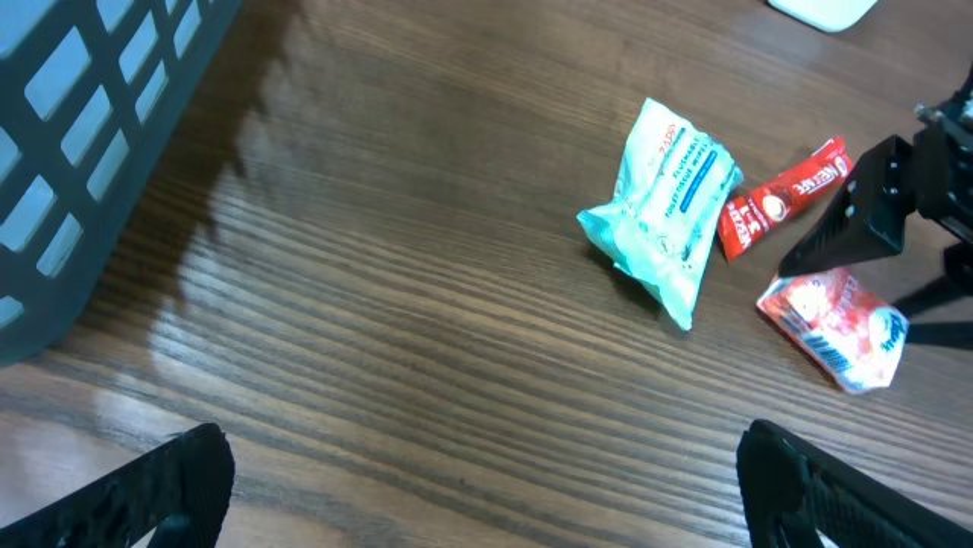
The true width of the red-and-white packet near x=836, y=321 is 5.0 centimeters.
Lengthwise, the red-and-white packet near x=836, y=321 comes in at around 7.7 centimeters.
